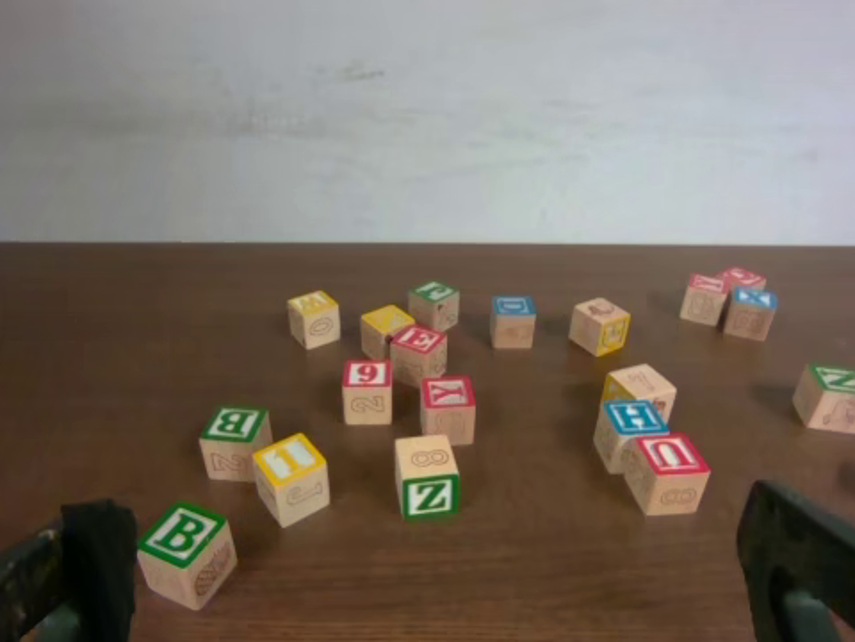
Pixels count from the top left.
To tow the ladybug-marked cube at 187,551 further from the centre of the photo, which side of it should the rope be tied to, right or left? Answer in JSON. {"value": "left"}
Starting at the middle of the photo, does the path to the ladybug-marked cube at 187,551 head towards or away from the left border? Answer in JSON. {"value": "towards"}
